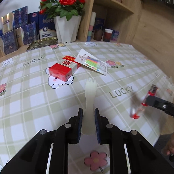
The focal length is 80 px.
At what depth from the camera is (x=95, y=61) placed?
25.3 cm

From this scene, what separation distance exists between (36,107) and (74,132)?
4.79 inches

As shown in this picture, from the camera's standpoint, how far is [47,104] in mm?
159

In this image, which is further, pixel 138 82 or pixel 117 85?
pixel 138 82

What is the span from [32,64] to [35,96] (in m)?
0.15

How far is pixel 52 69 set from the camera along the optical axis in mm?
199

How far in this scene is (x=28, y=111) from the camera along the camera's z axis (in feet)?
0.45

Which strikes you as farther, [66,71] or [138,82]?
[138,82]

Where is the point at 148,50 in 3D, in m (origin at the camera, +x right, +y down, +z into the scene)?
(0.559, -0.337, 0.542)

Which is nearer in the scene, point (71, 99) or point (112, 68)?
point (71, 99)

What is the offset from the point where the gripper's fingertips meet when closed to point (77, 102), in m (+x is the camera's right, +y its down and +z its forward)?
(-0.022, -0.006, 0.044)

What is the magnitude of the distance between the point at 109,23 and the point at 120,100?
883 mm

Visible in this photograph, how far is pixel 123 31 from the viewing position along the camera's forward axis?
1.920 feet

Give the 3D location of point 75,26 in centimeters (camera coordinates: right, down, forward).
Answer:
(-7.2, -36.6, 39.7)

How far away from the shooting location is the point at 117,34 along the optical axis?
2.100 ft

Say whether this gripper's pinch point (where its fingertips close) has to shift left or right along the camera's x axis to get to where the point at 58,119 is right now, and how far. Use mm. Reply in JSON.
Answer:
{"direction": "left", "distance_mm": 55}

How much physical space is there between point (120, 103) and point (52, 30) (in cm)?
71.1

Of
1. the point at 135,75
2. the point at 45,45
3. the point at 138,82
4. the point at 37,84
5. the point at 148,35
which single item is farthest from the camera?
the point at 148,35

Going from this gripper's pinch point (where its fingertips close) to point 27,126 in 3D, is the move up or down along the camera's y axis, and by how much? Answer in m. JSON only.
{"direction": "down", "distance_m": 0.039}

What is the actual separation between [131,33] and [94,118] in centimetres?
82.3

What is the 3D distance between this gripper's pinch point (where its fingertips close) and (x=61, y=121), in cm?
5.7

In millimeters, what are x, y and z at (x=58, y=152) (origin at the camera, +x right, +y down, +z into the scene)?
(-21, 48, 43)

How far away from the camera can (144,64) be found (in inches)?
15.33

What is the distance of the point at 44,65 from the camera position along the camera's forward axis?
0.793 ft

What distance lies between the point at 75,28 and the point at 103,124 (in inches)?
20.68

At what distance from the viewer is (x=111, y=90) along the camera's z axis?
0.21 m

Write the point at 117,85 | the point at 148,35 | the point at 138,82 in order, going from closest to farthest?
the point at 117,85
the point at 138,82
the point at 148,35
